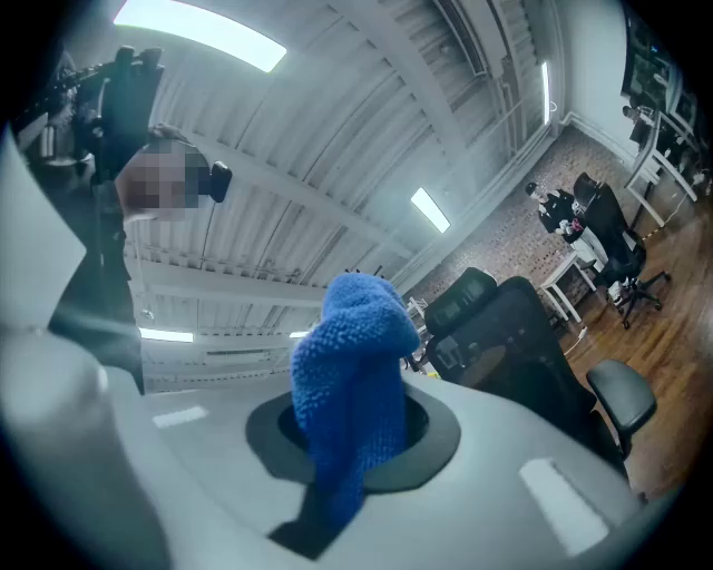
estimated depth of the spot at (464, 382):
19.8in
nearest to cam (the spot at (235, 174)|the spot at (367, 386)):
the spot at (367, 386)
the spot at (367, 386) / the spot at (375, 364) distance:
0.4in
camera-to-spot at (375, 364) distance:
2.7in
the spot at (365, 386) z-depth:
2.6in
